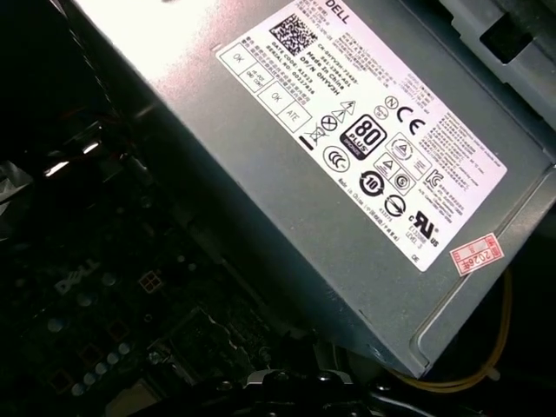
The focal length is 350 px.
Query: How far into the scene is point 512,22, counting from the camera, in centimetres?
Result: Looks like 9.8 centimetres.
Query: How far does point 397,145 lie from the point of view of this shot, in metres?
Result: Close to 0.093 metres.
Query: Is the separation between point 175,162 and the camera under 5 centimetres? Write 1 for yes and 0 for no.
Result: 0
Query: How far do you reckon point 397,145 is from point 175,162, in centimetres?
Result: That's roughly 8.1 centimetres.
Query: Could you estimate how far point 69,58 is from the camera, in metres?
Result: Its depth is about 0.121 metres.
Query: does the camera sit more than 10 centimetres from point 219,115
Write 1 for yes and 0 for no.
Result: 0
